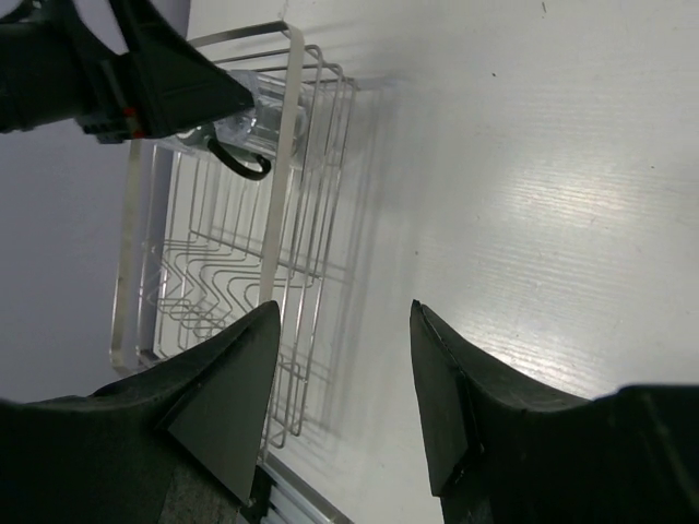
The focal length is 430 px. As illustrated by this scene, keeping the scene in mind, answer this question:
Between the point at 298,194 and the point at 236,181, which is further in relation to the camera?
the point at 236,181

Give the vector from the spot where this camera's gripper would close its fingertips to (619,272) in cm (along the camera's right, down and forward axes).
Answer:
(17.5, -1.0, 12.7)

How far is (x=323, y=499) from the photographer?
1.500ft

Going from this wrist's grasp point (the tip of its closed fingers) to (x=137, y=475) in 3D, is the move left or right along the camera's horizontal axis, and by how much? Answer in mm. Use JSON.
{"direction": "left", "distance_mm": 25}

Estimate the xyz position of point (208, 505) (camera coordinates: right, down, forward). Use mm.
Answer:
(-29, 48, 83)

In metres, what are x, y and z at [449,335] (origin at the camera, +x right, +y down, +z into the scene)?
(0.023, 0.019, 0.107)

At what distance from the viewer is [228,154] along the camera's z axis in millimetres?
425

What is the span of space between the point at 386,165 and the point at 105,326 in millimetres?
581

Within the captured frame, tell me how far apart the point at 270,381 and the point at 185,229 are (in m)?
0.592

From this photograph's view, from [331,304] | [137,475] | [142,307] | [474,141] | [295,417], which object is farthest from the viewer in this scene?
[142,307]

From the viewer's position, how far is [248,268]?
0.548 m

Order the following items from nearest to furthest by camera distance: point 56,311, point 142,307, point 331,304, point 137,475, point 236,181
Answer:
point 137,475, point 331,304, point 236,181, point 56,311, point 142,307

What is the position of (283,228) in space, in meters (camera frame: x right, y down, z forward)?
(-0.087, -0.036, 0.501)

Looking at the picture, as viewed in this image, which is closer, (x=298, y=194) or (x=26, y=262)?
(x=298, y=194)

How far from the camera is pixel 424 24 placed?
377mm

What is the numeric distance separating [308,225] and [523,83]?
25.5 cm

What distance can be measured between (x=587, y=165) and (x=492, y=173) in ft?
0.223

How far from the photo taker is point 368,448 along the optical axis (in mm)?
415

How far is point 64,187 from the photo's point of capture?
2.060 ft

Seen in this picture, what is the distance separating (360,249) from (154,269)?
474mm

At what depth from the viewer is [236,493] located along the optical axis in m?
0.097

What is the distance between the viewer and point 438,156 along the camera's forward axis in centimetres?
36.6

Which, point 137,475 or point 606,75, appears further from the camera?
point 606,75

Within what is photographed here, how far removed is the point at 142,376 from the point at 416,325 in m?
0.074

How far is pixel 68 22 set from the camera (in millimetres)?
241

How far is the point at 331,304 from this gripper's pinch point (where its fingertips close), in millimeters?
303

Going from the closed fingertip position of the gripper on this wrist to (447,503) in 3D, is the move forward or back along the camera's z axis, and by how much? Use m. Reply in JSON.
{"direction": "back", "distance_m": 0.061}
